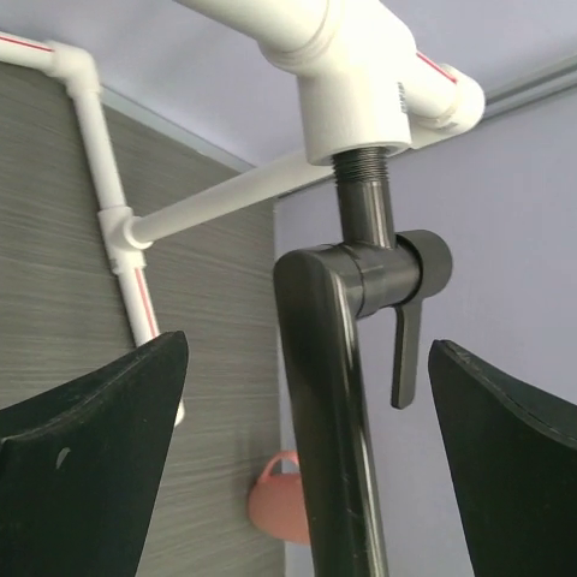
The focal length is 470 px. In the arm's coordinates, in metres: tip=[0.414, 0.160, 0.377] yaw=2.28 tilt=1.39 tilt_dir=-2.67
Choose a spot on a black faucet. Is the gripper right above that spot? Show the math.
Black faucet: pixel (331, 285)
Spot straight below the gripper: (304, 344)
Error right in the picture ≈ -0.004 m
Error up in the picture ≈ 0.015 m
Picture right, in the arm's axes = (cos(yaw), sin(yaw)) = (cos(2.28), sin(2.28)) = (-0.651, 0.759)
Picture up, in the arm's axes = (-sin(yaw), cos(yaw)) = (-0.759, -0.651)
Move = error right × picture right + error up × picture up = -0.004 × (-0.651, 0.759) + 0.015 × (-0.759, -0.651) = (-0.009, -0.013) m
Target = tip + move = (0.414, 0.160) + (-0.009, -0.013) = (0.405, 0.147) m
Length of the move = √((-0.009)² + (-0.013)²) = 0.016 m
Lined up (within 0.02 m)? 0.016 < 0.02, so yes
